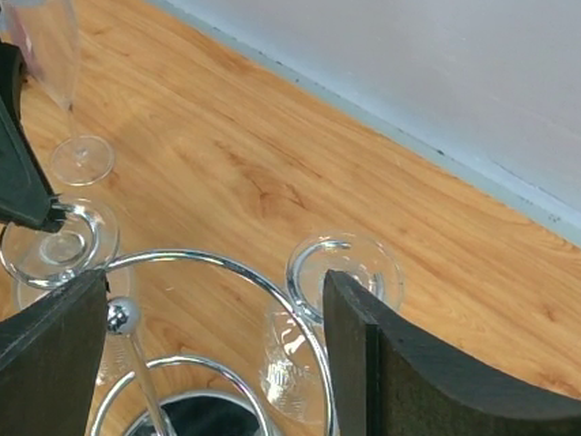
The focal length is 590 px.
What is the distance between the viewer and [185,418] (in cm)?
45.5

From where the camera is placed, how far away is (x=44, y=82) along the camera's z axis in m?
0.500

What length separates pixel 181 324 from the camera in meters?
0.513

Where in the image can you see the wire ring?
[237, 294]

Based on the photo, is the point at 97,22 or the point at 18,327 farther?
the point at 97,22

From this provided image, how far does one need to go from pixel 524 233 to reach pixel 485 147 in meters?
0.100

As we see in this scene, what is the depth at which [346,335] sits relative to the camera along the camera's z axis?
11.8 cm

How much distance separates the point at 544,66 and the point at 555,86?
2.2cm

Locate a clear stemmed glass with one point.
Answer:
[74,151]

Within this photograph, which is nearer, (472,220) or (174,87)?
(472,220)

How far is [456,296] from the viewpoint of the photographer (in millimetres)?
556

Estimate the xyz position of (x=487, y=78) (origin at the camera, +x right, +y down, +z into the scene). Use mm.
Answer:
(190, -136, 584)

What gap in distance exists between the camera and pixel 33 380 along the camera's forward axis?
0.303 ft

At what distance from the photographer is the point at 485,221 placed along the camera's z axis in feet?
2.000

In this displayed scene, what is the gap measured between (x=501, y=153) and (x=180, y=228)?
0.343 m

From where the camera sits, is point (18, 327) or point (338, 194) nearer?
point (18, 327)

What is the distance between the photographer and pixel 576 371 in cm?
52.5

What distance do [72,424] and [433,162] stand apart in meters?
0.580

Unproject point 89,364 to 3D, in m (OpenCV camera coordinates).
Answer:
(-0.045, 0.033, 0.128)
